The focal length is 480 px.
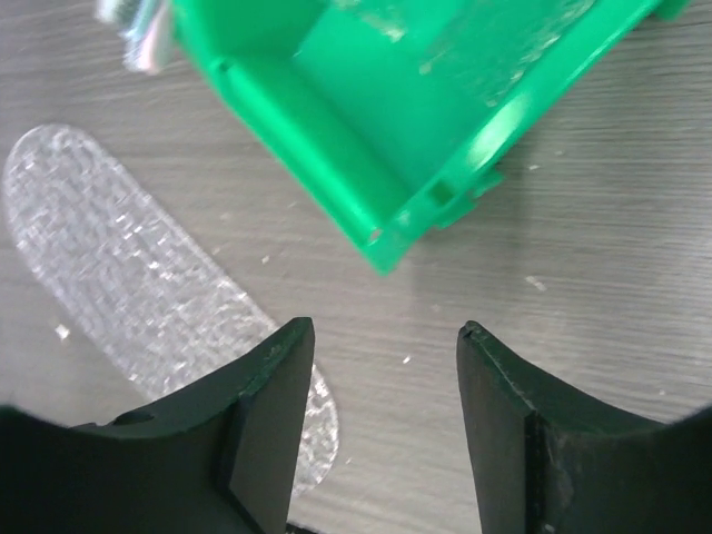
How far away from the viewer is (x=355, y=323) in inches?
10.04

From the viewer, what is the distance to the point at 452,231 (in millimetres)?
221

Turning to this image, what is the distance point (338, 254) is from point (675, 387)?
0.17m

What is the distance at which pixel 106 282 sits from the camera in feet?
1.09

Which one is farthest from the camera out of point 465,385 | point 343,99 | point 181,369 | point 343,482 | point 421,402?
point 181,369

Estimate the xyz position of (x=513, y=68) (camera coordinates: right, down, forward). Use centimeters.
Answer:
(6.5, -8.1, 19.3)

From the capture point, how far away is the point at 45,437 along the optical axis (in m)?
0.04

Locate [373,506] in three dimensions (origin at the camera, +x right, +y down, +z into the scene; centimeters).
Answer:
(1.0, 13.9, 27.7)

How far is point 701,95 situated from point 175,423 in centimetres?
20.1

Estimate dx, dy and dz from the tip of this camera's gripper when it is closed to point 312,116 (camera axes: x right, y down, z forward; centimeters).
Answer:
(-2.7, -8.5, 6.1)

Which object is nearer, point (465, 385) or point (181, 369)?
point (465, 385)

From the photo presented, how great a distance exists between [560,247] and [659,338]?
0.06m

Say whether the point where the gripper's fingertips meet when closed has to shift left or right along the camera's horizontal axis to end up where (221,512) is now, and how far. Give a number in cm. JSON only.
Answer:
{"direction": "left", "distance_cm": 2.8}

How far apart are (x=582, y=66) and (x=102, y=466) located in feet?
0.43

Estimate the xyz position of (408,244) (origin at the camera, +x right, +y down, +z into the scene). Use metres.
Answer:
(0.018, -0.007, 0.157)

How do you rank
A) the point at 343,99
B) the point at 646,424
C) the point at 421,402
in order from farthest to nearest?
the point at 421,402
the point at 343,99
the point at 646,424

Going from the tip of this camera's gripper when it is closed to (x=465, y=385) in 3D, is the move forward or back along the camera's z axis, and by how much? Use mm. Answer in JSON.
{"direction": "back", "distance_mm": 19}

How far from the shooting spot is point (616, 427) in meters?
0.06

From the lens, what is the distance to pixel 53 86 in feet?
1.03

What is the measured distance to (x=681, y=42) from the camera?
0.17 metres

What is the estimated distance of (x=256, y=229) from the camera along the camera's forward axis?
270 millimetres

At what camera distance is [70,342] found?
0.36 meters

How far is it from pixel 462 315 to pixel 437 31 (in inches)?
4.99

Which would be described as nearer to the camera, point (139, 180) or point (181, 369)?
point (139, 180)

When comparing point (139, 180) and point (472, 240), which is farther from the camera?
point (139, 180)

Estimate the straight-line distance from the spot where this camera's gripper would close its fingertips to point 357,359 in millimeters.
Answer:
115

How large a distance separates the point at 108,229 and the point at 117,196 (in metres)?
0.03
